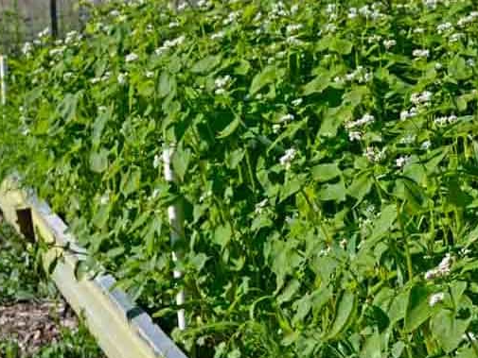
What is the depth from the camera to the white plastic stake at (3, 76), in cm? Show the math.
Edges: (2, 54), (4, 103)
Real size parallel to the image plane ≈ 24.4 cm
Size in pixels = √((4 − 2)² + (103 − 54)²) = 49 px
Focal length ≈ 1220 px
Depth = focal length × real size / size in pixels = 1220 × 24.4 / 49 = 607.5 cm
